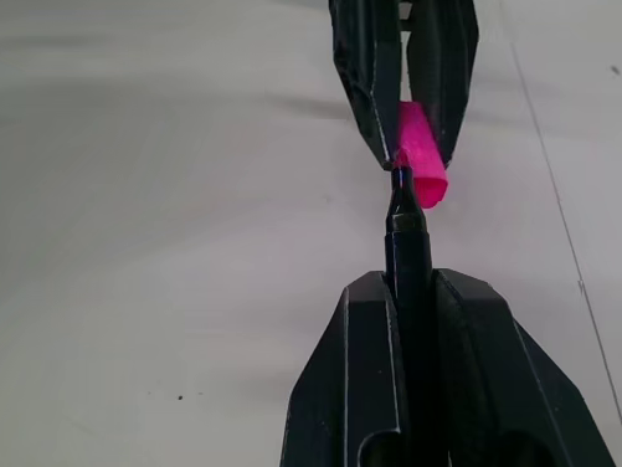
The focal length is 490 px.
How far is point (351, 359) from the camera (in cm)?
6.7
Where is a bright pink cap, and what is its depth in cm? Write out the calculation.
Location: (420, 152)
Opposite edges: (399, 106), (434, 205)
Size in the image = √((434 - 399)² + (205 - 106)²) = 105 px
Physical size ≈ 2.6 cm
Depth = focal length · physical size / size in the image = 490 · 2.6 / 105 = 12.1 cm
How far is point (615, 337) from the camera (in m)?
0.251
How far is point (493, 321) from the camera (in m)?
0.071
